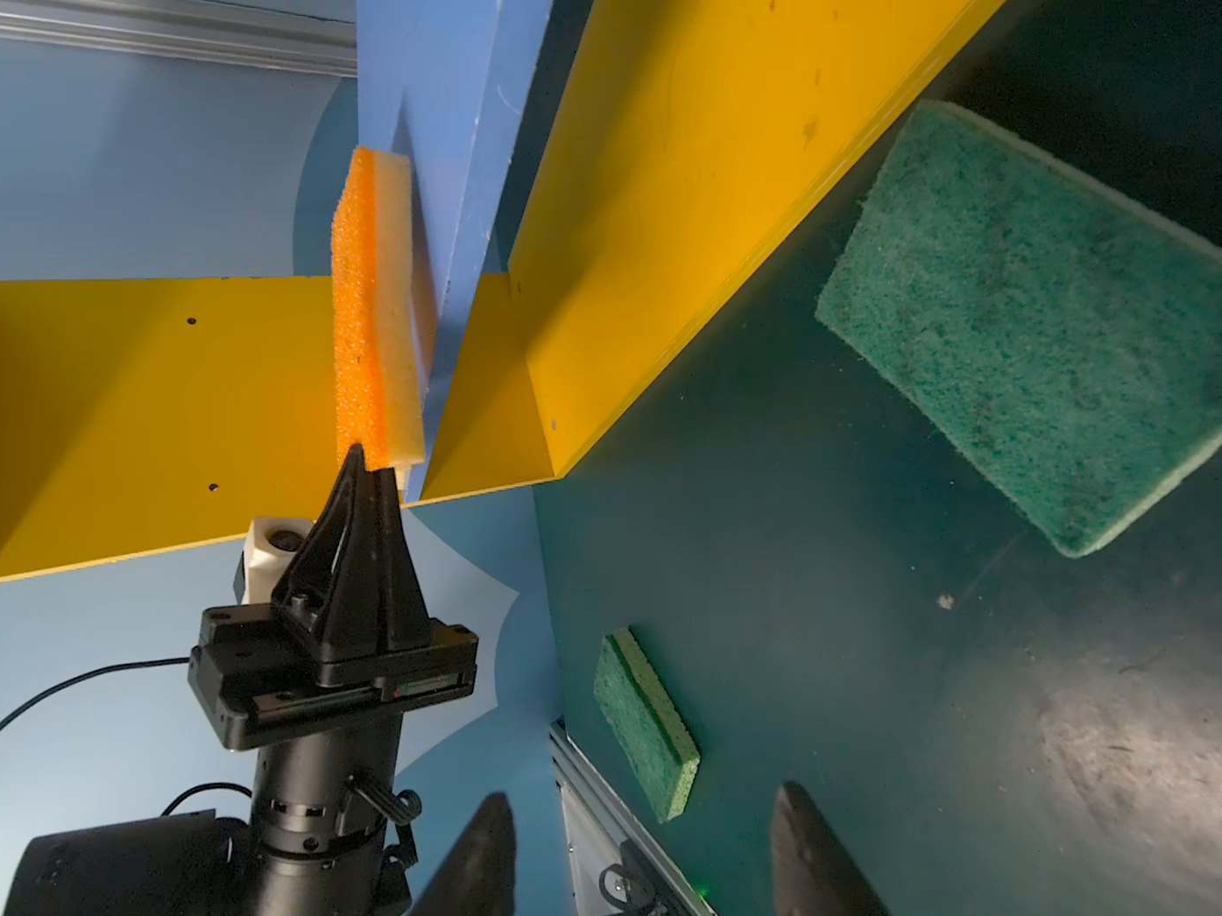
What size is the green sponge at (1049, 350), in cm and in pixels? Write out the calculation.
Actual span ~ 11.4 cm
Opposite edges: (850, 241), (1221, 444)
Span in the image = sqrt((1221 - 850)**2 + (444 - 241)**2) = 423 px
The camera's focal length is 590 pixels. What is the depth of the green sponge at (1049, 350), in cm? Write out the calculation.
Distance from the camera = focal length * actual span / span in the image = 590 * 11.4 / 423 = 15.9 cm
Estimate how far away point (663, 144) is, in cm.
31.2
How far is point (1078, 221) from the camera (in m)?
0.15
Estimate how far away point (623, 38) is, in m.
0.33
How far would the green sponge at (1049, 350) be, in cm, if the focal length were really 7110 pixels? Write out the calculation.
Distance from the camera = focal length * actual span / span in the image = 7110 * 11.4 / 423 = 191.6 cm
